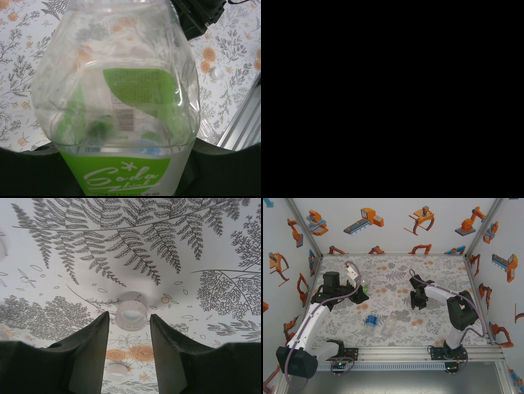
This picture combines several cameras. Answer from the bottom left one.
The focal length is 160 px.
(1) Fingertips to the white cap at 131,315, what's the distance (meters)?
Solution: 0.007m.
